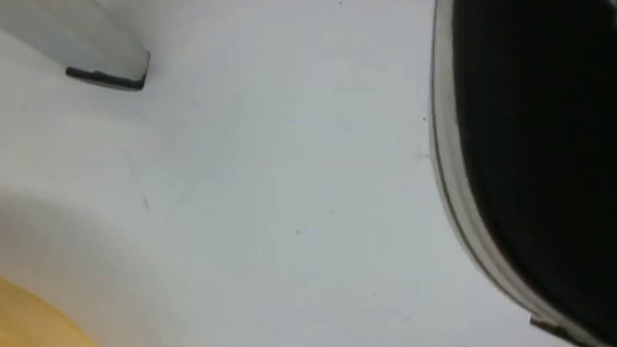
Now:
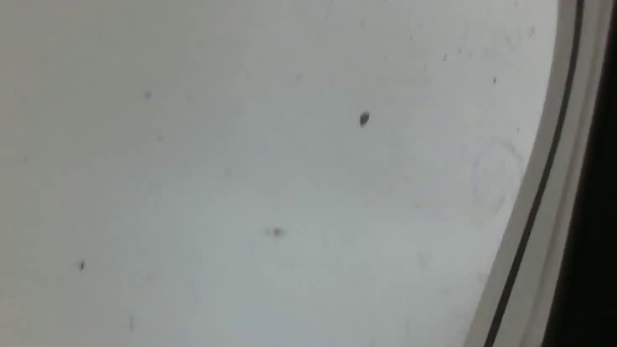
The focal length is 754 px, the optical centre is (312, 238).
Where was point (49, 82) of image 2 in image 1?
[365, 329]
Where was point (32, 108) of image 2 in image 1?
out of view
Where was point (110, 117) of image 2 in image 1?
out of view
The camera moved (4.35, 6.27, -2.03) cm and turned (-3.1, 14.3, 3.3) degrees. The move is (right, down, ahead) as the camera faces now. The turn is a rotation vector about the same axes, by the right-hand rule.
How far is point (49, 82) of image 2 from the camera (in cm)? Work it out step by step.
In image 1: (365, 329)
Lens distortion: small
With the camera's turn undone = (365, 329) rotated by (3.1, -14.3, -3.3) degrees = (180, 291)
Parallax in y = 291 − 82 = 209 px
Pixels from centre = 291 − 238 = 53 px
Depth = (focal length × move down − pixels from centre × move ahead) ÷ parallax = (754 × 6.27 − 53 × (-2.03)) ÷ 209 = (4727.58 − (-107.59)) ÷ 209 = 4835.17 ÷ 209 = 23.1 cm
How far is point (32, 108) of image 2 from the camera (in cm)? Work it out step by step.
In image 1: out of view, so can't triangulate
Depth ≈ 23.3 cm
